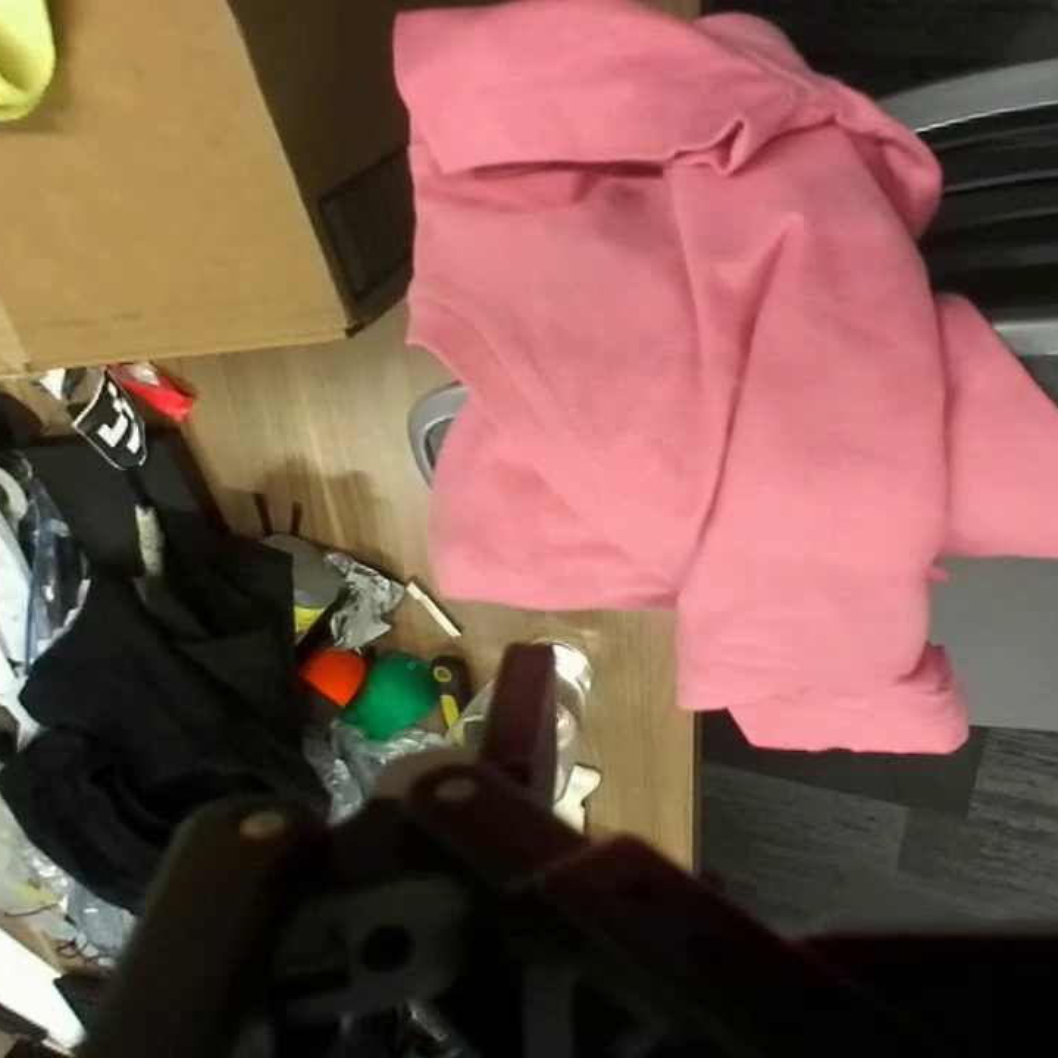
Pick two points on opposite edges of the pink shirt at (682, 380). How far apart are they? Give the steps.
Real span ≈ 16.0 cm
Edges: (435, 564), (939, 191)
Apparent span = √((939 − 435)² + (564 − 191)²) = 627 px
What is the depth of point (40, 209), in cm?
39.2
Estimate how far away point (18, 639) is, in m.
0.944
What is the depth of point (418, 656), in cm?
88.3
